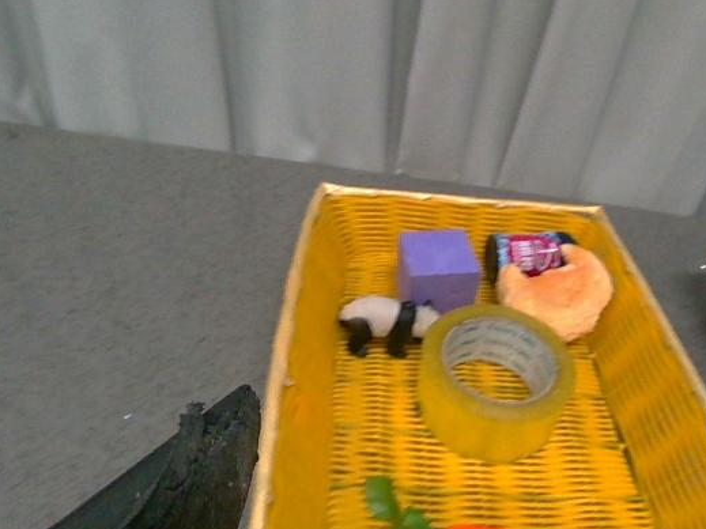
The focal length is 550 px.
**Which side should I shove the tape from, right or left, so it slides out of the frame across the more distant side edge?**
right

**Relative to the tape, is steering to the right a move away from or toward it?**
toward

